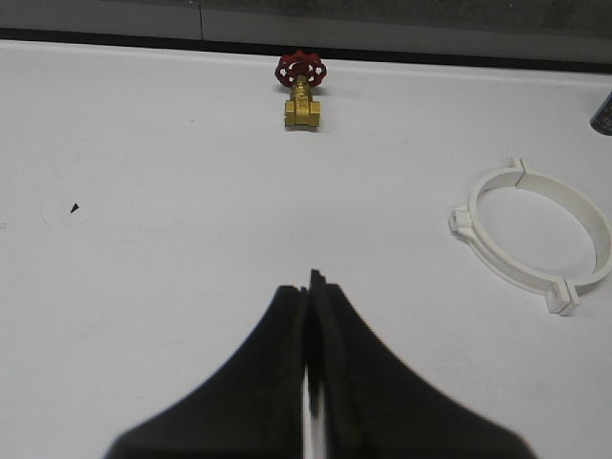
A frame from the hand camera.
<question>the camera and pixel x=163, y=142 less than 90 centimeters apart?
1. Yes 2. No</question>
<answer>1. Yes</answer>
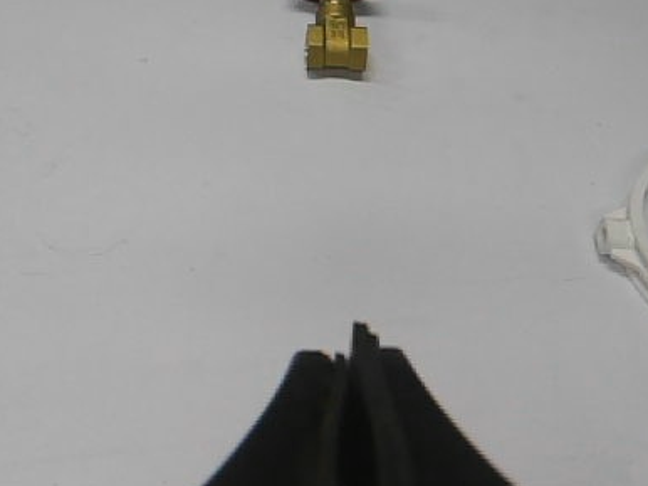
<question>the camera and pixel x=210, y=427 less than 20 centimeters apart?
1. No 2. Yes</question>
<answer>1. No</answer>
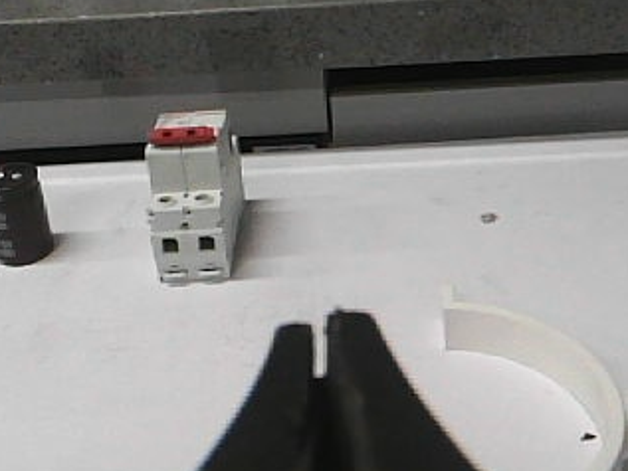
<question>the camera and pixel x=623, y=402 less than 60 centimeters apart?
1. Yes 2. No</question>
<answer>1. Yes</answer>
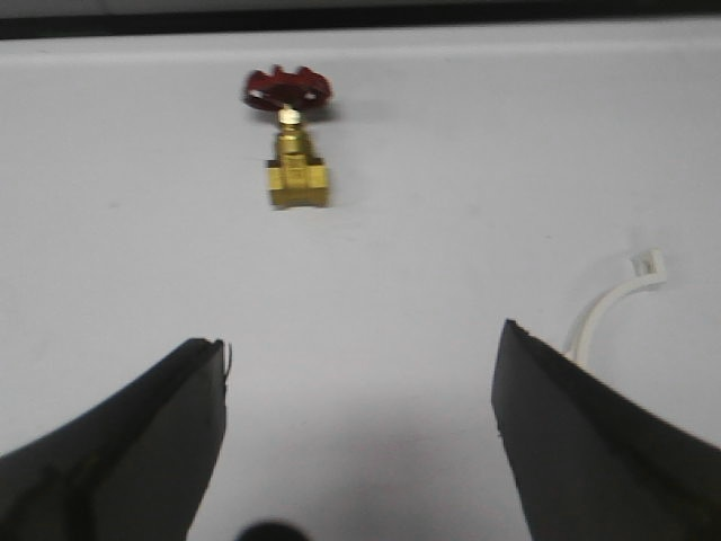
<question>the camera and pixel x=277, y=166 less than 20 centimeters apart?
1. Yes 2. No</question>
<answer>2. No</answer>
